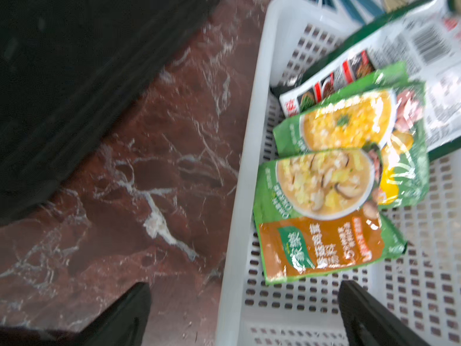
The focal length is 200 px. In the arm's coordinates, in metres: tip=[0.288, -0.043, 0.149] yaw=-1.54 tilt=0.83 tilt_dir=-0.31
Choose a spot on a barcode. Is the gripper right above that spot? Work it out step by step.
Barcode: at (431, 46)
Spot straight below the gripper: (227, 279)
Offset right in the image ≈ 0.202 m
Offset up in the image ≈ 0.202 m
Image right, in the arm's axes = (cos(yaw), sin(yaw)) = (cos(-1.54), sin(-1.54)) = (0.031, -1.000)
Image up, in the arm's axes = (-sin(yaw), cos(yaw)) = (1.000, 0.031)
Move = offset right * image right + offset up * image up = 0.202 * (0.031, -1.000) + 0.202 * (1.000, 0.031) = (0.208, -0.196) m
Goal = tip + move = (0.288, -0.043) + (0.208, -0.196) = (0.496, -0.239) m
Distance to move = sqrt(0.208^2 + (-0.196)^2) = 0.286 m
Lined up (within 0.02 m)? 0.286 >= 0.02, so no
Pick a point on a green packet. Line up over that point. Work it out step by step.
Green packet: at (324, 231)
Spot straight below the gripper: (227, 279)
Offset right in the image ≈ 0.118 m
Offset up in the image ≈ 0.031 m
Image right, in the arm's axes = (cos(yaw), sin(yaw)) = (cos(-1.54), sin(-1.54)) = (0.031, -1.000)
Image up, in the arm's axes = (-sin(yaw), cos(yaw)) = (1.000, 0.031)
Move = offset right * image right + offset up * image up = 0.118 * (0.031, -1.000) + 0.031 * (1.000, 0.031) = (0.035, -0.117) m
Goal = tip + move = (0.288, -0.043) + (0.035, -0.117) = (0.323, -0.160) m
Distance to move = sqrt(0.035^2 + (-0.117)^2) = 0.122 m
Lined up before the move (within 0.02 m)? 0.122 >= 0.02, so no
